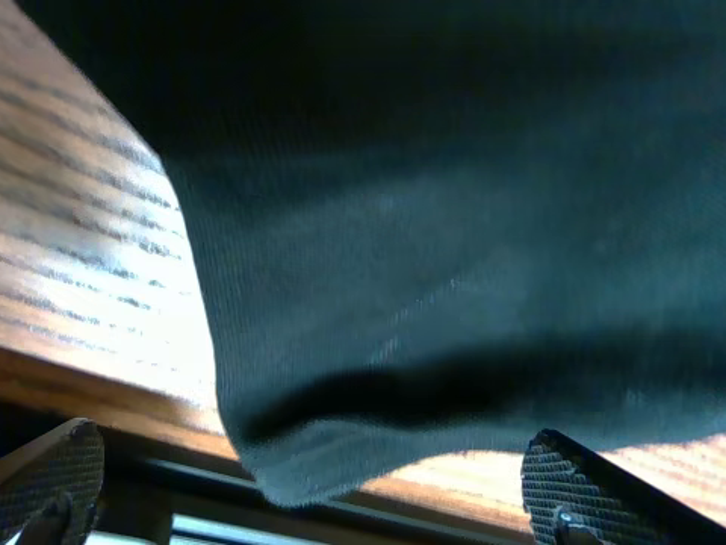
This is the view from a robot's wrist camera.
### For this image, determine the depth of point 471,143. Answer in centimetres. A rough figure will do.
8

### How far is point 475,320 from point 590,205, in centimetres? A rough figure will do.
3

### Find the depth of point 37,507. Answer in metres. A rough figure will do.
0.07

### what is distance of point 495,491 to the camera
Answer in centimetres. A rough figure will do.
17

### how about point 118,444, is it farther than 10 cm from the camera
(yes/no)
yes

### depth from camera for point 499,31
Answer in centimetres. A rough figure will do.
7

